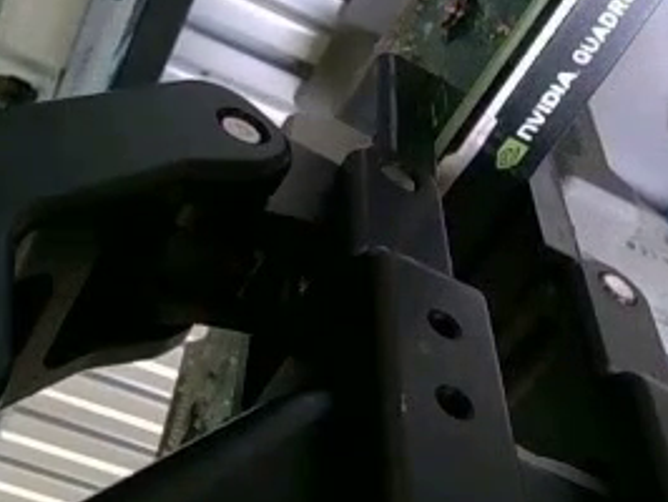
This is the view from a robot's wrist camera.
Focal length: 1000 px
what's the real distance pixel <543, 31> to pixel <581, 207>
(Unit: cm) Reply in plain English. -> The real-world distance between pixel <543, 31> and pixel <581, 207> is approximately 15.0 centimeters.
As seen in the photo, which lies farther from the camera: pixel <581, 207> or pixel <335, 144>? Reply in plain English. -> Measured from the camera, the farther of pixel <581, 207> and pixel <335, 144> is pixel <581, 207>.
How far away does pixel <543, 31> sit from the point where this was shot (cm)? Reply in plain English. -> From the viewpoint of this photo, pixel <543, 31> is 12.3 centimeters away.
